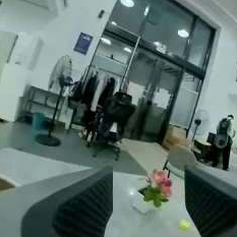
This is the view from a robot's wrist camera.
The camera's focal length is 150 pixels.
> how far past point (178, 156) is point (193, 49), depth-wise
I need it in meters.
2.64 m
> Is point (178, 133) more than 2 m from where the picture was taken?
Yep
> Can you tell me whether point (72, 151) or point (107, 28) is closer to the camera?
Point (72, 151)
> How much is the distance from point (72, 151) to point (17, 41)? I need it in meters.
2.31 m
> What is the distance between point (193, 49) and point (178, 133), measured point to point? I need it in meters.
2.81 m
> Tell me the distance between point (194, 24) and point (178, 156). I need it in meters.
4.59 m
